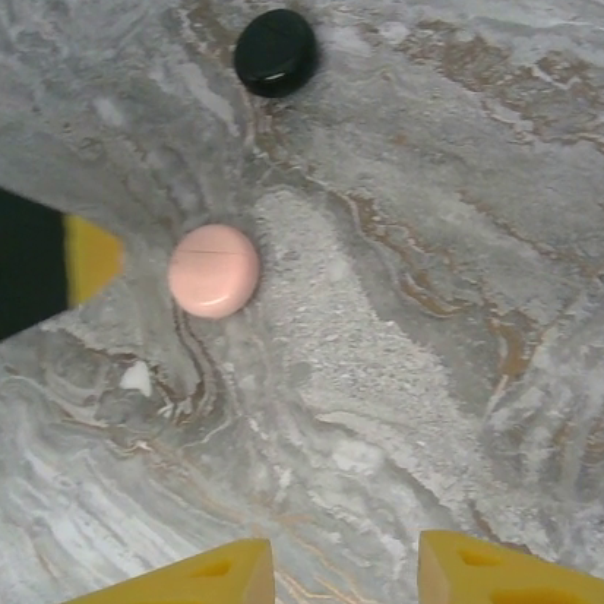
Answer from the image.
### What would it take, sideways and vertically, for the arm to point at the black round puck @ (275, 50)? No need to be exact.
left by 4cm, then up by 8cm

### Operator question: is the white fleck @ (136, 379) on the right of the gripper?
no

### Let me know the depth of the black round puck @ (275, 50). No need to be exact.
31cm

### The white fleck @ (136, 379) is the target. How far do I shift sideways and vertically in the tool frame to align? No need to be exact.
left by 11cm, then down by 8cm

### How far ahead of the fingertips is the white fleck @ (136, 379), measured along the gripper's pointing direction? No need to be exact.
21cm

